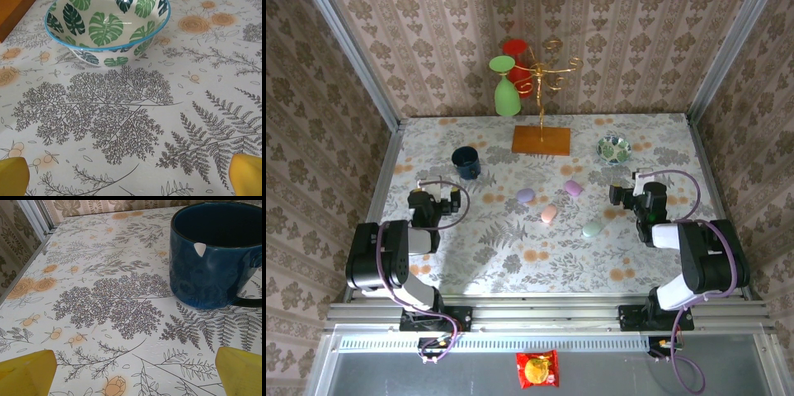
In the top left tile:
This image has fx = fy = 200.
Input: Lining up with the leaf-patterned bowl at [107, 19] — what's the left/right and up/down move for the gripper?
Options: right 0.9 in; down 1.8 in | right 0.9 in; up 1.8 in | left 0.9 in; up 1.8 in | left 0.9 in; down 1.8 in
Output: left 0.9 in; up 1.8 in
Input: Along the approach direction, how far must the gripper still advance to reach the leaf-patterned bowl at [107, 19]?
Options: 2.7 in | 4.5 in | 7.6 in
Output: 7.6 in
